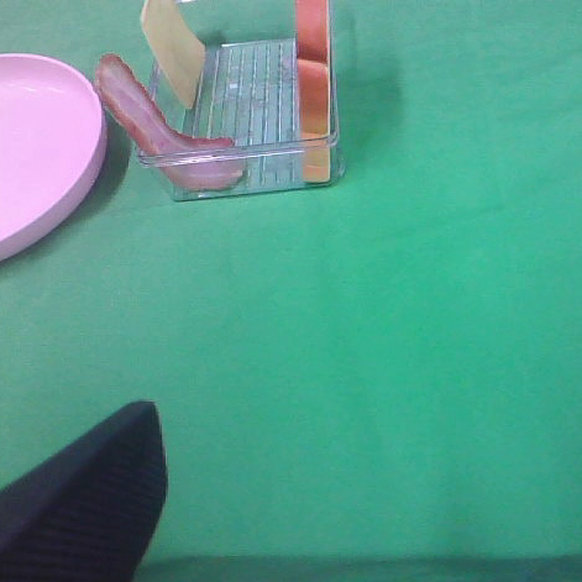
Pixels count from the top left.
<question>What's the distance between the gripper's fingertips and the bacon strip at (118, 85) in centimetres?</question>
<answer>34.2</answer>
